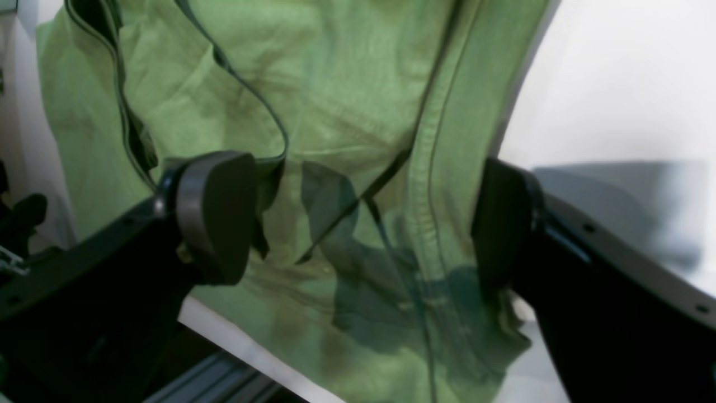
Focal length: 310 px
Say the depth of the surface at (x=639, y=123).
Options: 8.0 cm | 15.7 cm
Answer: 8.0 cm
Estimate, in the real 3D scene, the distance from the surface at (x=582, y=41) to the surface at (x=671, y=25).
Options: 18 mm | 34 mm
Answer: 18 mm
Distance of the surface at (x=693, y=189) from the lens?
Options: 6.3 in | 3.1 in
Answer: 3.1 in
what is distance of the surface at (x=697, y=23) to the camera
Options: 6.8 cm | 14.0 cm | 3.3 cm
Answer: 6.8 cm
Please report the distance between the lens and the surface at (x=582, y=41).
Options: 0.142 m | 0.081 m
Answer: 0.081 m
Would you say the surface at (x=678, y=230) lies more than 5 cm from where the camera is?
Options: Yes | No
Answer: Yes
